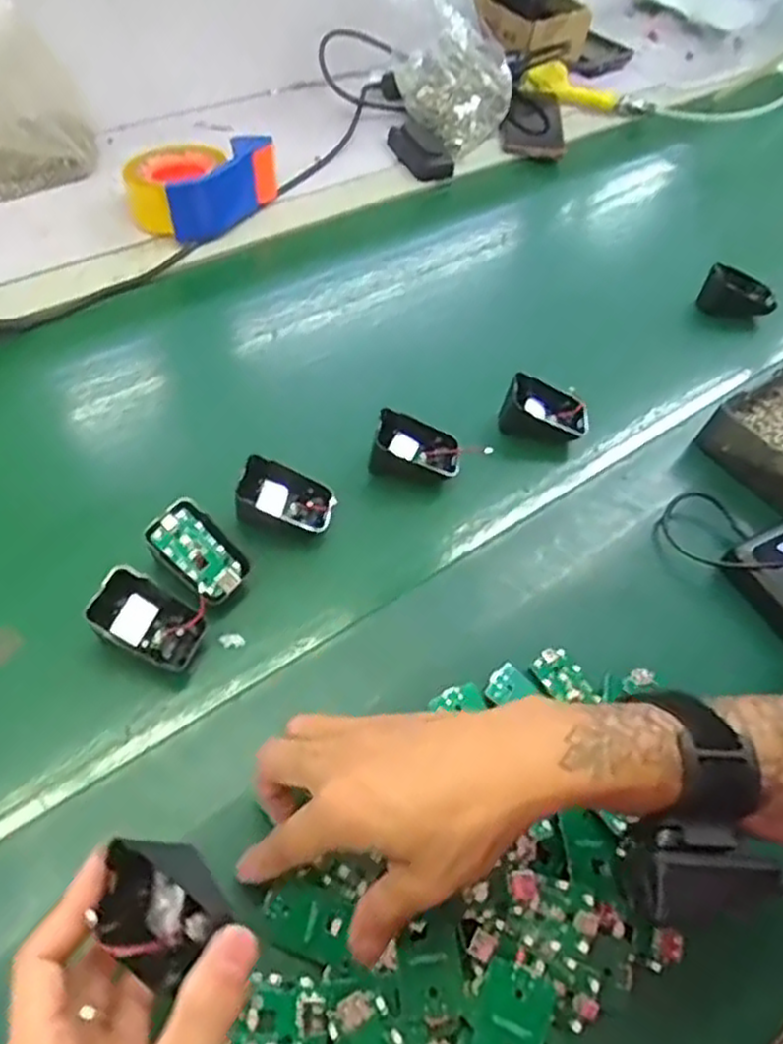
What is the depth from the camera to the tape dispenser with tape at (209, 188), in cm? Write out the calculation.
Edges: (127, 203), (277, 180)
Real size parallel to the image plane ≈ 15.7 cm
Apparent size = sqrt((277 - 127)^2 + (203 - 180)^2) = 152 px
Focal length ≈ 730 px
Distance = focal length * real size / apparent size = 730 * 15.7 / 152 = 75.4 cm
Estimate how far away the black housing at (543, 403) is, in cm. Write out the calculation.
Edges: (504, 400), (587, 431)
Real size parallel to the image plane ≈ 7.4 cm
Apparent size = sqrt((587 - 504)^2 + (431 - 400)^2) = 89 px
Distance = focal length * real size / apparent size = 730 * 7.4 / 89 = 60.7 cm
